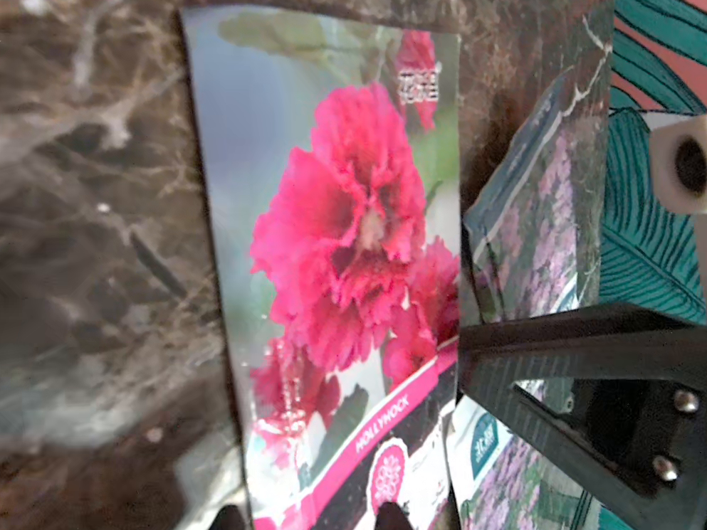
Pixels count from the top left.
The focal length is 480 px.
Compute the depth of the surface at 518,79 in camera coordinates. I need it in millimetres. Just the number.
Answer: 239
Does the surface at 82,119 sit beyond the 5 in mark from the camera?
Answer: no
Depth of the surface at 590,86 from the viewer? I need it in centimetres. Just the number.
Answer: 36.9
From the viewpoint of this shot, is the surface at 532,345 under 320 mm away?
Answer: yes
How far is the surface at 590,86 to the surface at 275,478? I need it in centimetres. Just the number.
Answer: 36.2
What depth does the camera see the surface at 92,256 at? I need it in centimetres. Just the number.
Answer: 7.5
